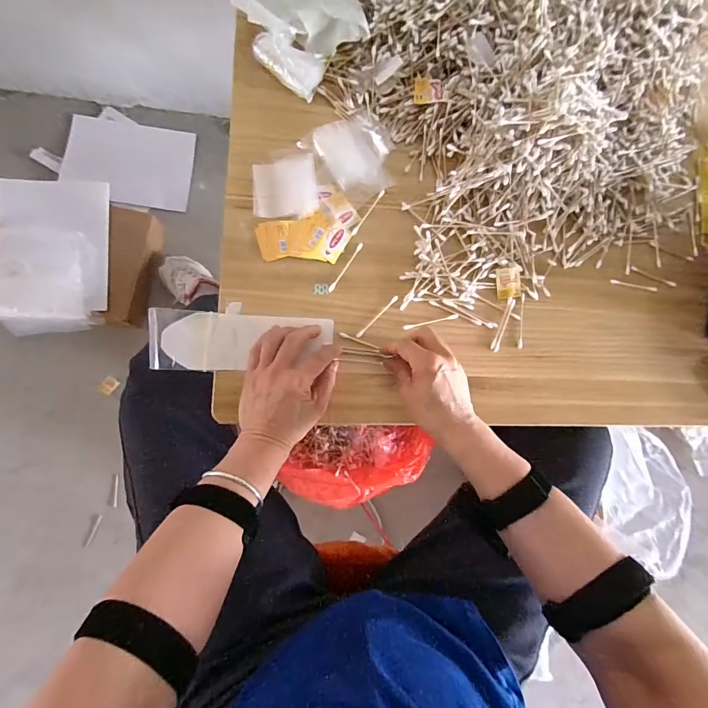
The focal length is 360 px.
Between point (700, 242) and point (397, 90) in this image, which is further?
point (700, 242)

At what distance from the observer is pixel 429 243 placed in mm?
468

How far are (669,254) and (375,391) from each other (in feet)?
1.69

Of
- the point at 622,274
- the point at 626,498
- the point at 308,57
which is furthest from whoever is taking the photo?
the point at 626,498

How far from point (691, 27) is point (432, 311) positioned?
564 millimetres

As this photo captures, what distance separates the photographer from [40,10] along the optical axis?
1494 millimetres

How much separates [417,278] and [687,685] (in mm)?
416

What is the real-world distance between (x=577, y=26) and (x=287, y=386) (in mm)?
599

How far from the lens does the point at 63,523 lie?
122.1cm

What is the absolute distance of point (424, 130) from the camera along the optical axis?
1.606 feet

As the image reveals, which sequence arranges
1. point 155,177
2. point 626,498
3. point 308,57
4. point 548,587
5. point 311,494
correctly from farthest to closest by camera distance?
point 155,177
point 626,498
point 311,494
point 308,57
point 548,587

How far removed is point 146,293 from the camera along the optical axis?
0.99 meters

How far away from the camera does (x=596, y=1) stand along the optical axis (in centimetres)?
48.3

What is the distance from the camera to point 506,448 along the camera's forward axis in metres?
0.35

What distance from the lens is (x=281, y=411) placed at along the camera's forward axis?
36.5cm

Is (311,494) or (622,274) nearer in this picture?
(622,274)

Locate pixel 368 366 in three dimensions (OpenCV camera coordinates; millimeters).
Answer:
(18, 16, 443)

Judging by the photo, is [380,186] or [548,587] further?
[380,186]

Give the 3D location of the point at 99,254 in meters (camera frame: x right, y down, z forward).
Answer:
(-0.679, -0.266, 0.964)

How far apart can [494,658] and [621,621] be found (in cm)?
15.3

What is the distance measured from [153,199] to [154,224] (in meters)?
0.07

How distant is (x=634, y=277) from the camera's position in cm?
54.0

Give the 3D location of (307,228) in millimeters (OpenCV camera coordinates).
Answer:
(-59, -157, 452)
